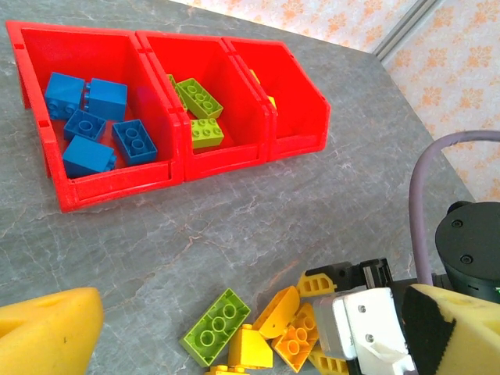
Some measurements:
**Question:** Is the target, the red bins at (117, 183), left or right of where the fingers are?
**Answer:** left

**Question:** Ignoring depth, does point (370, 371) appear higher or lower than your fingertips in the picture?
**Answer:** lower

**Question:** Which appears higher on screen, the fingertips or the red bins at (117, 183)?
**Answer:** the red bins at (117, 183)

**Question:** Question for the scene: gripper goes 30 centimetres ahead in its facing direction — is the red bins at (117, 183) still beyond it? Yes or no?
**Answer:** no

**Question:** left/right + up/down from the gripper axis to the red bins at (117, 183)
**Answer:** left 12.5 centimetres and down 4.9 centimetres

